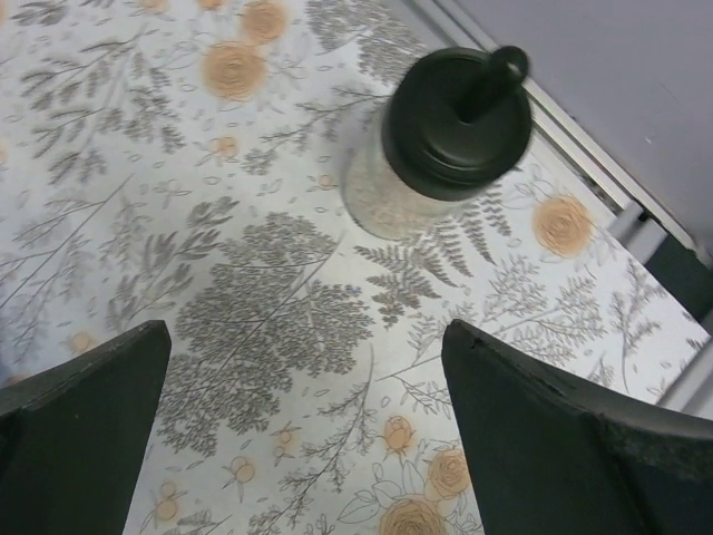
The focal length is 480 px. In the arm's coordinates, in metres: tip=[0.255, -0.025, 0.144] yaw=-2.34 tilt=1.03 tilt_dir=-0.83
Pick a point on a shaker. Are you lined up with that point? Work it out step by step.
Shaker: pixel (445, 144)
Going straight down, the gripper lands at: (283, 340)
Gap right in the picture ≈ 0.061 m
Gap up in the picture ≈ 0.077 m
Picture right, in the arm's axes = (cos(yaw), sin(yaw)) = (cos(-2.34), sin(-2.34)) = (-0.696, -0.718)
Picture up, in the arm's axes = (-sin(yaw), cos(yaw)) = (0.718, -0.696)
Move = gap right * picture right + gap up * picture up = 0.061 * (-0.696, -0.718) + 0.077 * (0.718, -0.696) = (0.013, -0.097) m
New position = tip + move = (0.255, -0.025) + (0.013, -0.097) = (0.268, -0.122) m
Distance to move = sqrt(0.013^2 + (-0.097)^2) = 0.098 m
Lined up (within 0.02 m)? 0.098 >= 0.02, so no
